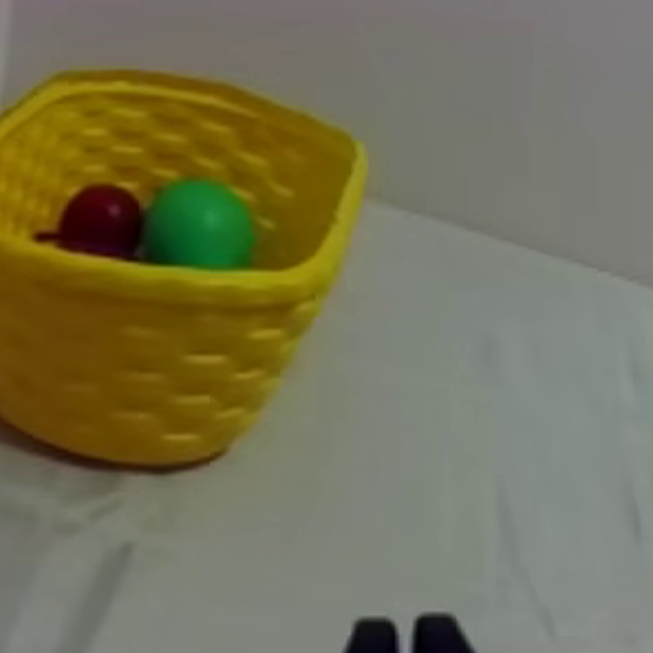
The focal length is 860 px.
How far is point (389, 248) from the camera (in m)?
0.608
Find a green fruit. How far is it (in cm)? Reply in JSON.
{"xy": [197, 226], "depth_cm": 42.4}
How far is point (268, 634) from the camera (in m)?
0.330
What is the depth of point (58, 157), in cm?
44.7
